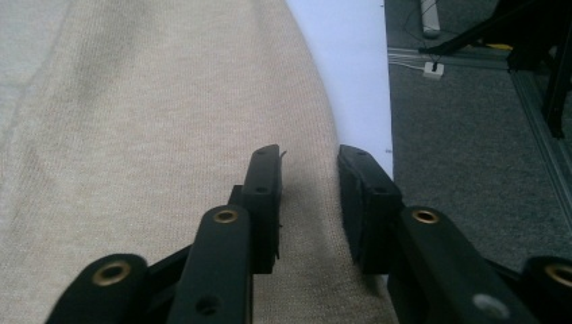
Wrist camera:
Let me know the depth of the point at (162, 58). (Unit: m) -> 0.169 m or so.
What's the range from the camera to the point at (553, 137) in m? -> It's about 0.870 m away.
How much further away from here is the point at (34, 234) than the point at (408, 250) in m? -> The point at (34, 234) sits 0.047 m further back.
